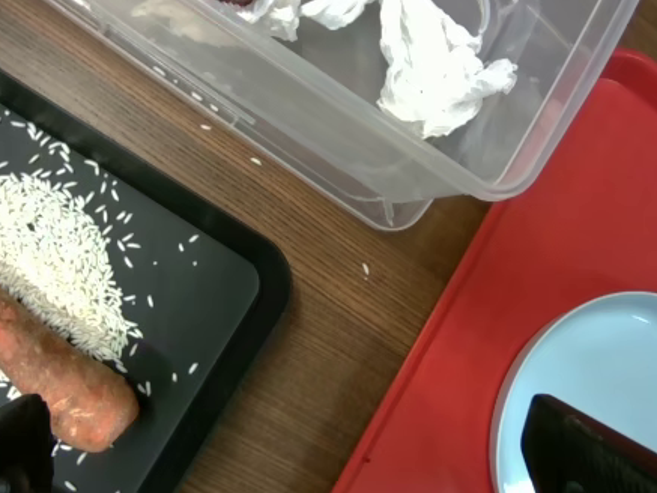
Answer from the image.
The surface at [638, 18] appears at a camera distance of 34.8cm.
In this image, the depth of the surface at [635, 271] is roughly 33.0cm.
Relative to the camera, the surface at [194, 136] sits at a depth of 26.3cm.
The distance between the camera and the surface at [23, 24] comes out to 24.2cm.
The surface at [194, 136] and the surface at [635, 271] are 29.0cm apart.
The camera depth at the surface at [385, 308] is 28.7cm.
